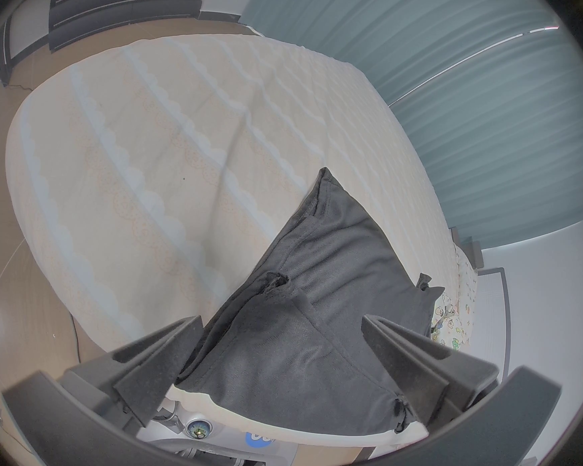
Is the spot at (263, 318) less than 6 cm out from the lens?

no

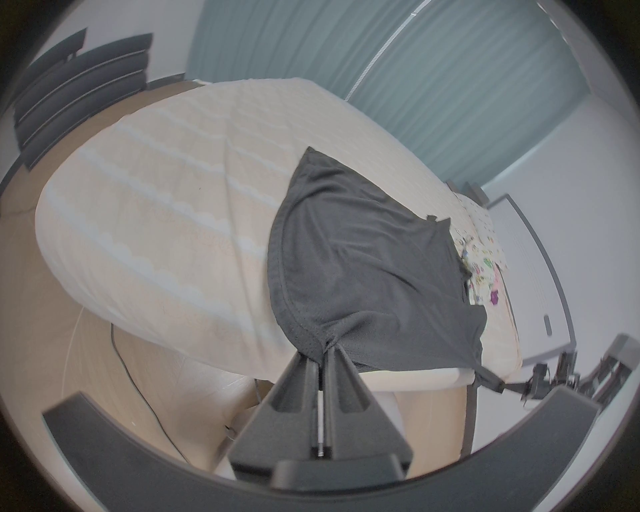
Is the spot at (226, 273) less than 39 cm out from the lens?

yes

